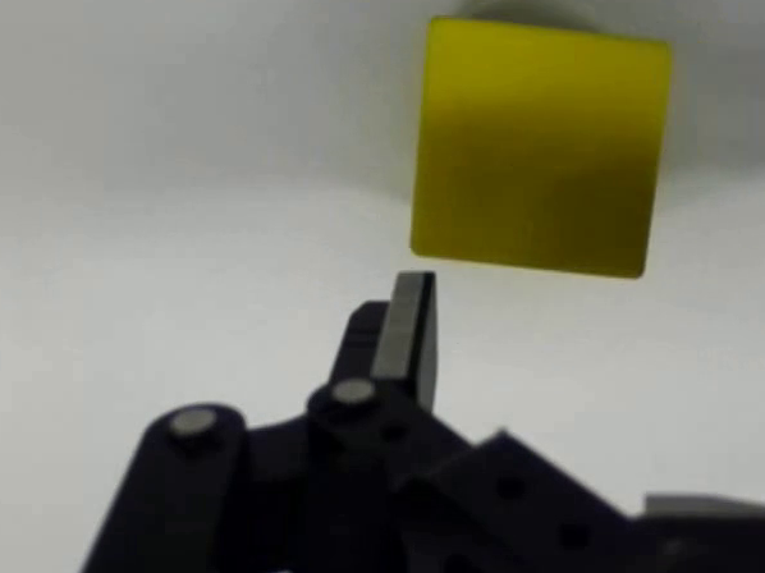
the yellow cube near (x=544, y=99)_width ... 49 millimetres
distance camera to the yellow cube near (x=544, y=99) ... 178 millimetres
